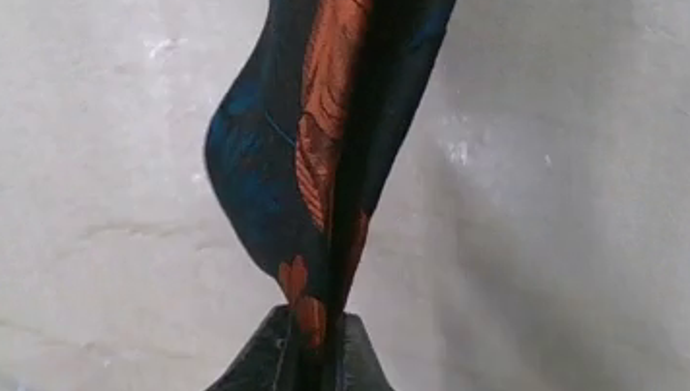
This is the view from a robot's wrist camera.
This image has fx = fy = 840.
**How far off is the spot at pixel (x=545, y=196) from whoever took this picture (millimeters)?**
204

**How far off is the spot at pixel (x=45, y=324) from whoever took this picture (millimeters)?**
247

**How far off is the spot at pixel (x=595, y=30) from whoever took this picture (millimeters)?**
184

